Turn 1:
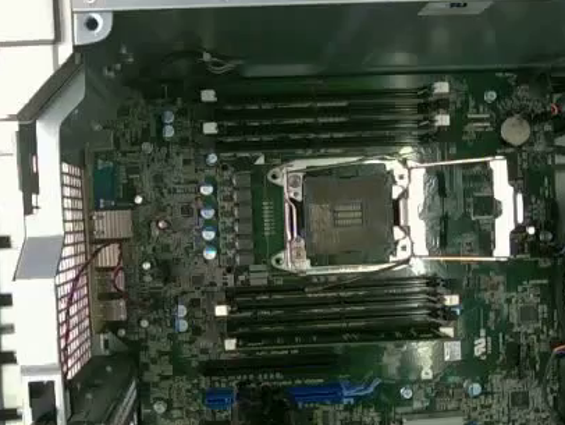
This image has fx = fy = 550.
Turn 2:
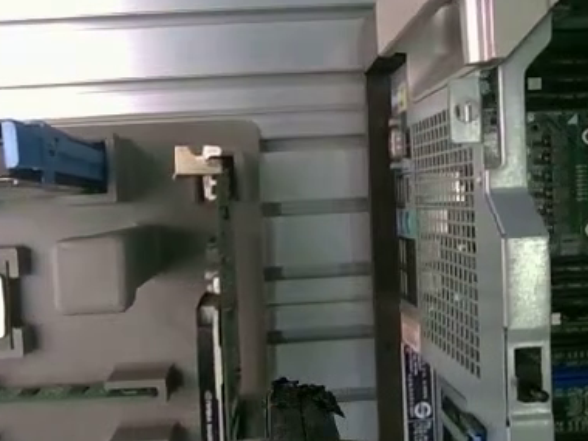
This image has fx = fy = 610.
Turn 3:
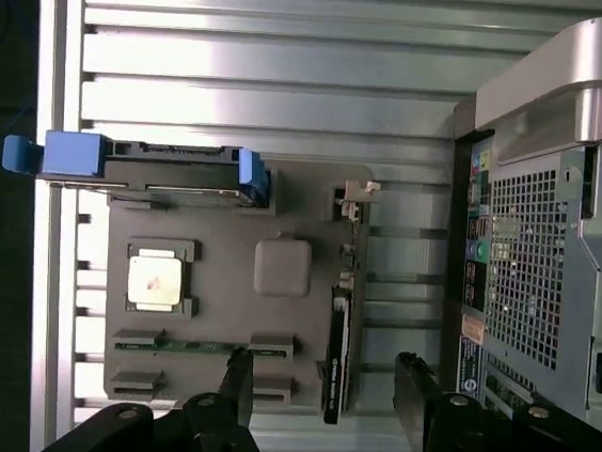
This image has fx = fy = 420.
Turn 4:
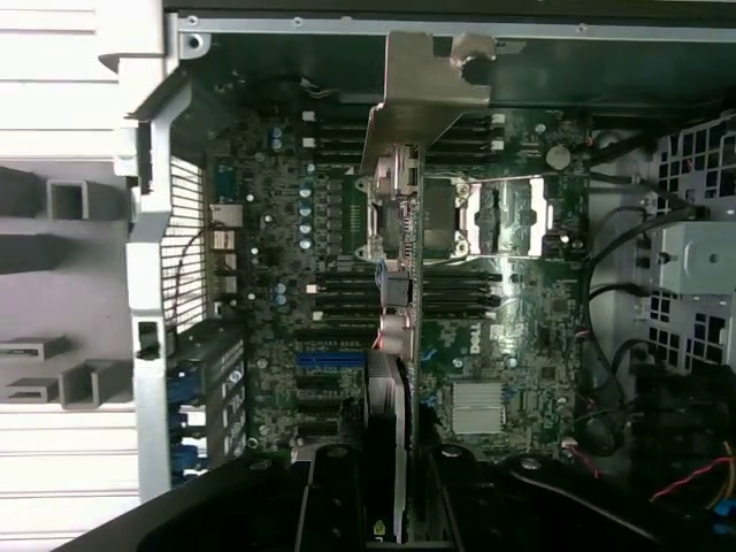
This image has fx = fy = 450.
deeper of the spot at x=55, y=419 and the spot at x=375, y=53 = the spot at x=55, y=419
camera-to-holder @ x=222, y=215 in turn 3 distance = 35 cm
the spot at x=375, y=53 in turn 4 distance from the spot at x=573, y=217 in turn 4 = 22 cm
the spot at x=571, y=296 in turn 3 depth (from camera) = 21 cm
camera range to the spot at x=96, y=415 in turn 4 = 40 cm
